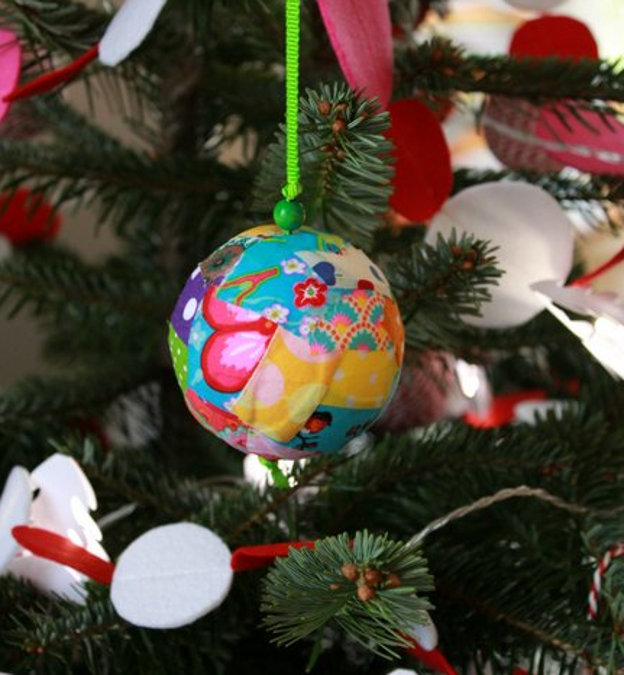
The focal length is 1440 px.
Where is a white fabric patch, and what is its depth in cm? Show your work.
Position in the image: (171, 577)
Opposite edges: (113, 604), (229, 551)
Size in the image = sqrt((229 - 113)^2 + (604 - 551)^2) = 128 px
True size: about 4.4 cm
Depth = focal length * true size / size in the image = 1440 * 4.4 / 128 = 49.5 cm
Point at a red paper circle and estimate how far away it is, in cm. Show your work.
Position in the image: (419, 161)
Opposite edges: (413, 99), (424, 219)
Size in the image = sqrt((424 - 413)^2 + (219 - 99)^2) = 121 px
True size: about 4.7 cm
Depth = focal length * true size / size in the image = 1440 * 4.7 / 121 = 55.9 cm
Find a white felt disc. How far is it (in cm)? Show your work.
Position in the image: (516, 242)
Opposite edges: (490, 183), (536, 313)
Size in the image = sqrt((536 - 490)^2 + (313 - 183)^2) = 138 px
True size: about 5.4 cm
Depth = focal length * true size / size in the image = 1440 * 5.4 / 138 = 56.3 cm
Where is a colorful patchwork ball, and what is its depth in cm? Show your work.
Position in the image: (285, 344)
Opposite edges: (175, 309), (398, 372)
Size in the image = sqrt((398 - 175)^2 + (372 - 309)^2) = 232 px
True size: about 7.3 cm
Depth = focal length * true size / size in the image = 1440 * 7.3 / 232 = 45.3 cm
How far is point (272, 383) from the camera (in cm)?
44.6
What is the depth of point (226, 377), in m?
0.449
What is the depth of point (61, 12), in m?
0.554
